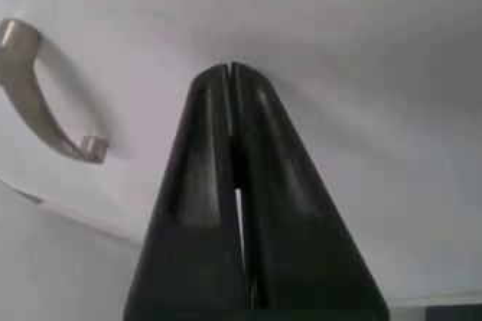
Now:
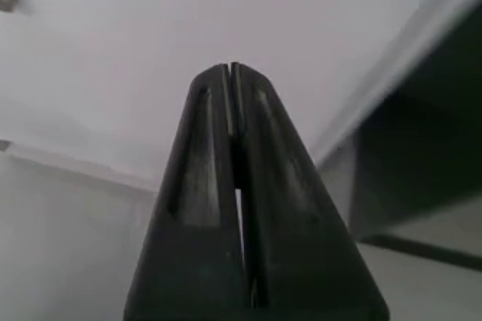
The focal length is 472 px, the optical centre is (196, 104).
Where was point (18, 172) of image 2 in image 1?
[52, 226]
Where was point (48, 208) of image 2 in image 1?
[82, 271]
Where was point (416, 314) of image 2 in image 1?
out of view
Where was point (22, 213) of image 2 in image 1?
[53, 273]
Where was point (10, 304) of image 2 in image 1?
out of view
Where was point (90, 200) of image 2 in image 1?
[129, 266]
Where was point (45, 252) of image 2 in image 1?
out of view
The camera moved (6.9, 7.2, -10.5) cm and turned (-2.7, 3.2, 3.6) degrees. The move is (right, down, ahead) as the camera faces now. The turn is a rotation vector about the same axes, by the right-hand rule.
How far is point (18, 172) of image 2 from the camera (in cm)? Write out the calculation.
Same point in image 1: (52, 226)
Lens distortion: small
Without the rotation = (52, 226) rotated by (2.7, -3.2, -3.6) degrees = (32, 214)
Parallax in y = 214 − 172 = 42 px
Pixels from centre = 214 − 104 = 110 px
Depth = (focal length × move down − pixels from centre × move ahead) ÷ parallax = (472 × 7.2 − 110 × (-10.5)) ÷ 42 = (3398.4 − (-1155)) ÷ 42 = 4553.4 ÷ 42 = 108.4 cm
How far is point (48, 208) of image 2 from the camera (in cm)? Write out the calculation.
Same point in image 1: (82, 271)
Lens distortion: small
Without the rotation = (82, 271) rotated by (2.7, -3.2, -3.6) degrees = (66, 256)
Parallax in y = 256 − 208 = 48 px
Pixels from centre = 256 − 104 = 152 px
Depth = (focal length × move down − pixels from centre × move ahead) ÷ parallax = (472 × 7.2 − 152 × (-10.5)) ÷ 48 = (3398.4 − (-1596)) ÷ 48 = 4994.4 ÷ 48 = 104.0 cm
